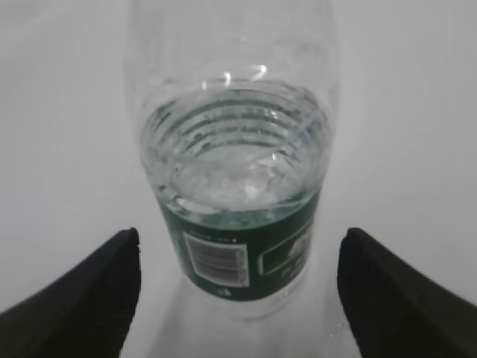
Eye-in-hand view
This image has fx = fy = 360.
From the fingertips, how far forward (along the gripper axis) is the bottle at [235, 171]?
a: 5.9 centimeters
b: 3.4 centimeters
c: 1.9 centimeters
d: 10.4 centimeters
d
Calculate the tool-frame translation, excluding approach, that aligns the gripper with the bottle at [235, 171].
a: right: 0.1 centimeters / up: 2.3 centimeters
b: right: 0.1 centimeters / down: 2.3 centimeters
b
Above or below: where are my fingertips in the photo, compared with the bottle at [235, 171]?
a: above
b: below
b
